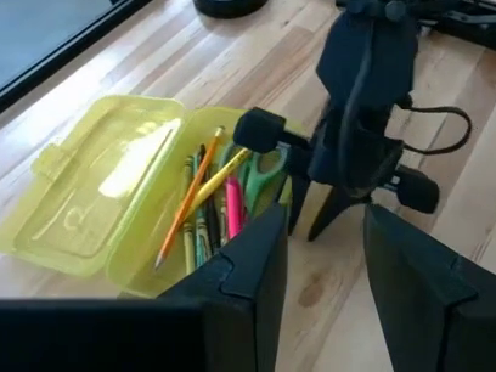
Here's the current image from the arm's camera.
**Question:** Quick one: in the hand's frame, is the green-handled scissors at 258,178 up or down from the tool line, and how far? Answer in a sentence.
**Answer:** It's 104 millimeters down in the gripper's frame.

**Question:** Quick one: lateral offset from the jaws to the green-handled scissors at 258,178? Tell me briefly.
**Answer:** Best guess: 49 millimeters to the left.

